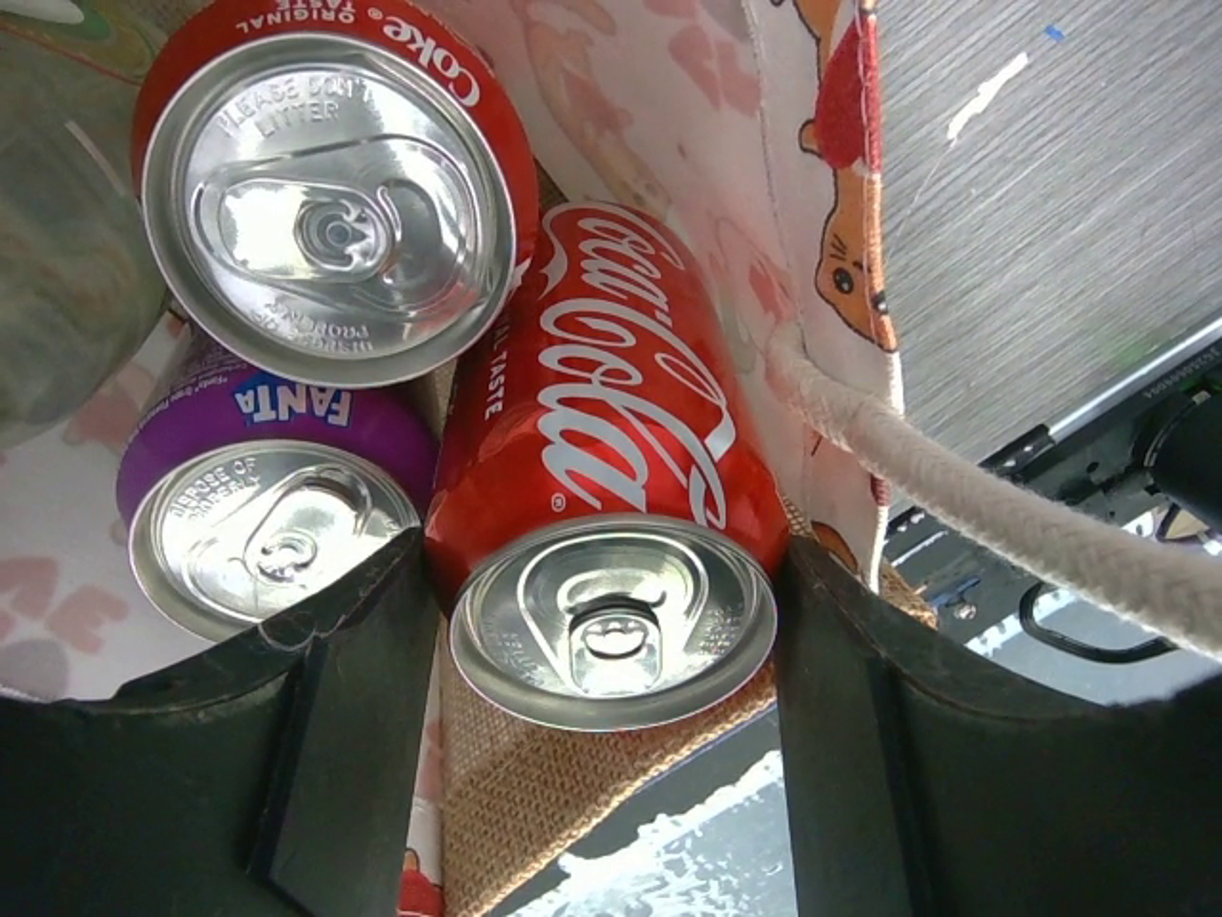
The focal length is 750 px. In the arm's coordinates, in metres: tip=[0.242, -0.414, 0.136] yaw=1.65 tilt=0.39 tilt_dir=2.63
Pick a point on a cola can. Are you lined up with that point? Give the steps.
Cola can: at (608, 530)
Spot straight below the gripper: (599, 548)
Offset right in the image ~ -0.006 m
Offset up in the image ~ 0.028 m
Image right, in the arm's axes = (cos(yaw), sin(yaw)) = (cos(1.65), sin(1.65)) = (-0.079, 0.997)
Image up, in the arm's axes = (-sin(yaw), cos(yaw)) = (-0.997, -0.079)
Move = offset right * image right + offset up * image up = -0.006 * (-0.079, 0.997) + 0.028 * (-0.997, -0.079) = (-0.027, -0.008) m
Goal = tip + move = (0.242, -0.414) + (-0.027, -0.008) = (0.215, -0.422) m
Length of the move = sqrt((-0.027)**2 + (-0.008)**2) = 0.028 m
Lined up (within 0.02 m)? 0.028 >= 0.02, so no
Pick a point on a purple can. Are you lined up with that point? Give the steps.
Purple can: at (264, 482)
Spot straight below the gripper: (599, 548)
Offset right in the image ~ -0.060 m
Offset up in the image ~ 0.020 m
Image right, in the arm's axes = (cos(yaw), sin(yaw)) = (cos(1.65), sin(1.65)) = (-0.079, 0.997)
Image up, in the arm's axes = (-sin(yaw), cos(yaw)) = (-0.997, -0.079)
Move = offset right * image right + offset up * image up = -0.060 * (-0.079, 0.997) + 0.020 * (-0.997, -0.079) = (-0.015, -0.061) m
Goal = tip + move = (0.242, -0.414) + (-0.015, -0.061) = (0.227, -0.475) m
Length of the move = sqrt((-0.015)**2 + (-0.061)**2) = 0.063 m
Lined up (within 0.02 m)? 0.063 >= 0.02, so no
